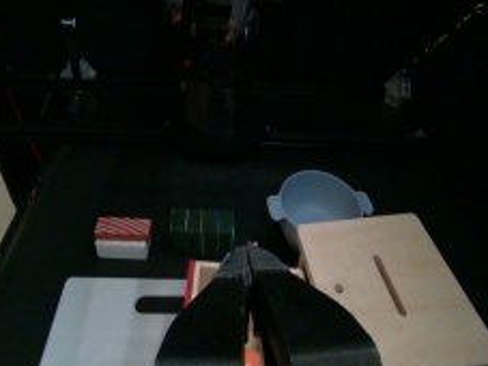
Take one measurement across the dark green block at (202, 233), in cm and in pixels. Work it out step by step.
True size ≈ 8.8 cm
Endpoints: (170, 232), (233, 235)
Size in the image = √((233 - 170)² + (235 - 232)²) = 63 px
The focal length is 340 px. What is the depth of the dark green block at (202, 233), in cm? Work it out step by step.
Distance = focal length · true size / size in the image = 340 · 8.8 / 63 = 47.5 cm
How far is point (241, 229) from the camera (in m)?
0.545
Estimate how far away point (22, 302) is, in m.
0.436
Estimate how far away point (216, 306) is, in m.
0.094
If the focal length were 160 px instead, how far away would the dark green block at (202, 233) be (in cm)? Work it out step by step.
Distance = focal length · true size / size in the image = 160 · 8.8 / 63 = 22.3 cm
